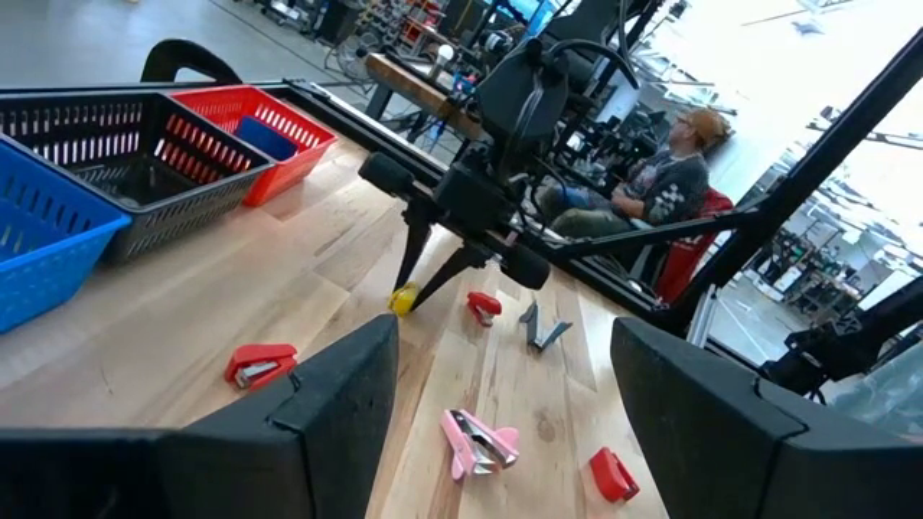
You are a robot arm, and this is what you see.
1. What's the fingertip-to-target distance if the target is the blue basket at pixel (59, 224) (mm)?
273 mm
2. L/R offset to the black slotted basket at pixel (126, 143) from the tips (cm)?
27.8 cm to the left
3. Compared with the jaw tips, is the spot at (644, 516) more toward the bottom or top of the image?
bottom
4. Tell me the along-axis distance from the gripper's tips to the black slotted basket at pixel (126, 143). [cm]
27.7 cm
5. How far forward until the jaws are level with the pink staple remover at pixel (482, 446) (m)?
0.160 m
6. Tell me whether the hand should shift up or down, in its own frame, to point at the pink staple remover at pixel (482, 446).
down
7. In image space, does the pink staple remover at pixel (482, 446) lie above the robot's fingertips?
no
